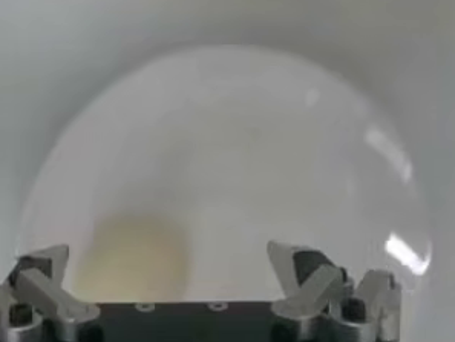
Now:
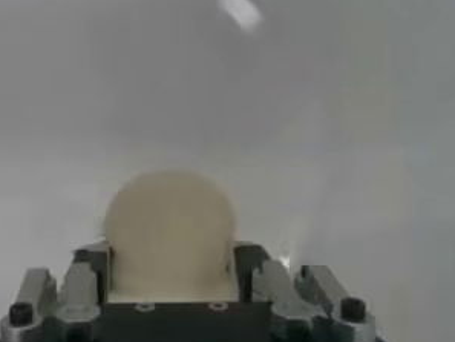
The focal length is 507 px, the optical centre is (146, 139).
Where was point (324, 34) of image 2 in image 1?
[427, 213]
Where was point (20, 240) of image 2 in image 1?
out of view
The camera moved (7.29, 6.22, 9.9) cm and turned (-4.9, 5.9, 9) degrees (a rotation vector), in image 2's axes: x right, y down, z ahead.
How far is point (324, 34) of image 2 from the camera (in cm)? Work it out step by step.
Same point in image 1: (427, 213)
Lens distortion: small
Without the rotation = (427, 213) rotated by (4.9, -5.9, -9) degrees = (365, 128)
Shift in y = 128 − 34 = 94 px
Pixels from centre = 128 − 139 = -11 px
Depth = (focal length × move down − pixels from centre × move ahead) / shift = (507 × 6.22 − (-11) × 9.9) / 94 = (3153.54 − (-108.9)) / 94 = 3262.44 / 94 = 34.7 cm
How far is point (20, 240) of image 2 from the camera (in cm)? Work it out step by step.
Same point in image 1: out of view, so can't triangulate
Depth ≈ 29.4 cm
